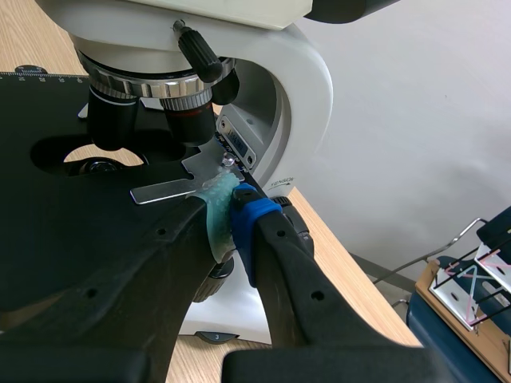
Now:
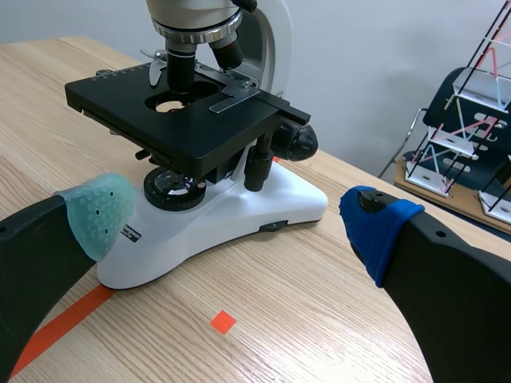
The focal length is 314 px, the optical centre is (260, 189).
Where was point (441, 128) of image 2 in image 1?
[496, 254]
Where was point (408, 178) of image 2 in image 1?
[433, 289]
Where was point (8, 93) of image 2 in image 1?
[28, 41]
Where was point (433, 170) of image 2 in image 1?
[467, 291]
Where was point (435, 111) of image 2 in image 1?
[495, 230]
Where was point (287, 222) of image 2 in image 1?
[238, 336]
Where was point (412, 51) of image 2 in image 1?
[495, 153]
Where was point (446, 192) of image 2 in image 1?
[472, 325]
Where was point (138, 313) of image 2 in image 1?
out of view
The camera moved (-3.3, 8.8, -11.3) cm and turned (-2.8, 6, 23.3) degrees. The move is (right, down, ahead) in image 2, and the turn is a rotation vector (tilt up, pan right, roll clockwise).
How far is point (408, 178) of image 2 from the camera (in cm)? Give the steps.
Match in image 1: (433, 289)
Lens distortion: small
Without the rotation = (433, 289) rotated by (2.8, -6, -23.3) degrees = (412, 203)
Disparity in y = 203 - 178 = 25 px
Pixels from centre = 203 - 189 = 14 px
Depth = (focal length · move down - pixels from centre · move ahead) / disparity = (314 · 8.8 - 14 · (-11.3)) / 25 = (2763.2 - (-158.2)) / 25 = 2921.4 / 25 = 116.9 cm
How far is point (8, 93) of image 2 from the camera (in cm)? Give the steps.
Match in image 1: (28, 41)
Lens distortion: too large to triangulate
Depth by eye ≈ 54.8 cm
